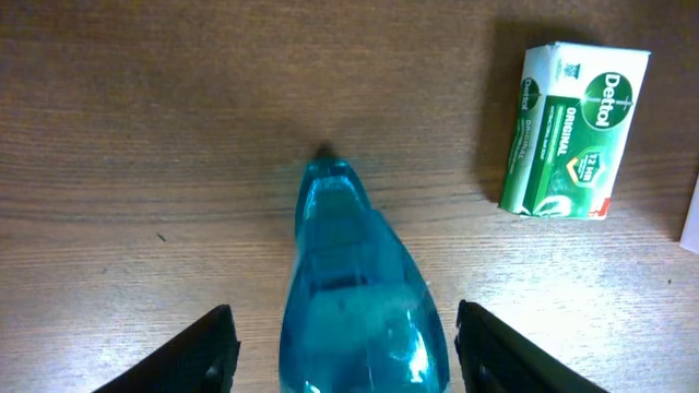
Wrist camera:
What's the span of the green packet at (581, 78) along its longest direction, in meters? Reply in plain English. The estimated length of the green packet at (581, 78) is 0.085 meters.
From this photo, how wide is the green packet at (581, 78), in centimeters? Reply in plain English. The physical width of the green packet at (581, 78) comes out to 5.3 centimeters.
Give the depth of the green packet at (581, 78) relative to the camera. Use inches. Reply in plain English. The green packet at (581, 78) appears at a camera distance of 6.7 inches.
